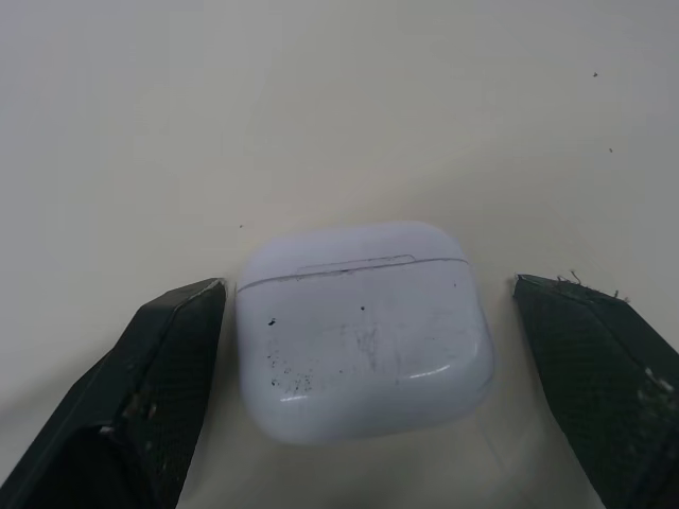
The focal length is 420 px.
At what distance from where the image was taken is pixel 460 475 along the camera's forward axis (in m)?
0.084

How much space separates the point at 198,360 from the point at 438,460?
53 mm

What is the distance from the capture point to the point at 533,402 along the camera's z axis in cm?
9.0

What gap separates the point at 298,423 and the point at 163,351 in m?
0.026

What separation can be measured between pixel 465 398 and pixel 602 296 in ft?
0.103

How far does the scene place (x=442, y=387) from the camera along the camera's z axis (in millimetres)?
74

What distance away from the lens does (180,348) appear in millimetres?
70

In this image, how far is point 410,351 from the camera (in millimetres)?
74

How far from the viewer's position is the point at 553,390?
7.8 cm

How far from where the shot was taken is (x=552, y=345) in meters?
0.078

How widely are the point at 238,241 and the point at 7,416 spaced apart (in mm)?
63

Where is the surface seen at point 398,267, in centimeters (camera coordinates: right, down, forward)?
(1.2, 0.3, 8.2)

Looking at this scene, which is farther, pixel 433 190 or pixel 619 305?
pixel 433 190

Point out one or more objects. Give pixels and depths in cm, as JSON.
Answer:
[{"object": "earbud case", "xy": [361, 328], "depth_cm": 7.6}]

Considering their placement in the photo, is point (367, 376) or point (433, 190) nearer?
point (367, 376)

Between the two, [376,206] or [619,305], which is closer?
[619,305]

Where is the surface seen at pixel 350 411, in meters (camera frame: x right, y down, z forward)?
(0.002, 0.028, 0.072)

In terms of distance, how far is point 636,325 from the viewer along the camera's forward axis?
0.068 meters
